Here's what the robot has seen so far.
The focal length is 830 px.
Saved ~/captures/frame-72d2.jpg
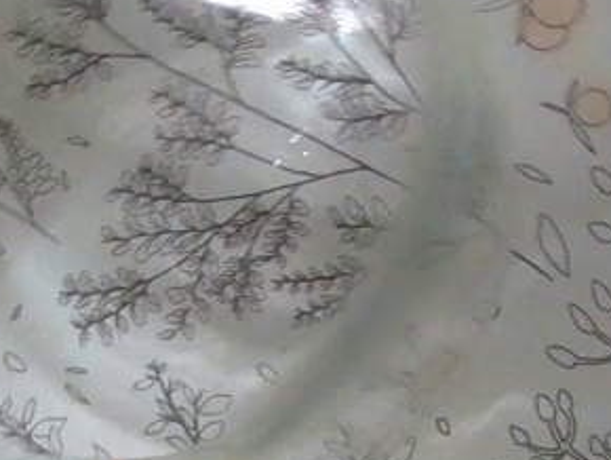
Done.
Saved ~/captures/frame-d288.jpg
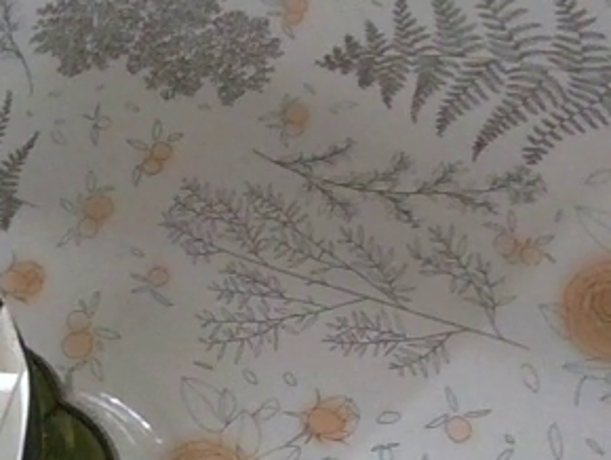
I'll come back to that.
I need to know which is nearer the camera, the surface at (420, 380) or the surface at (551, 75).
the surface at (420, 380)
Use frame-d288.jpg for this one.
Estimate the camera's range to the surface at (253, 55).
37.9 centimeters
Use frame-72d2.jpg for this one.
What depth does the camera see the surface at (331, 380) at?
15.1 centimeters
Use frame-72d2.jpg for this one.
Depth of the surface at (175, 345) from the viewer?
15.4 centimeters
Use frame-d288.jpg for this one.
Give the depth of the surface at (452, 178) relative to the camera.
35.1 centimeters
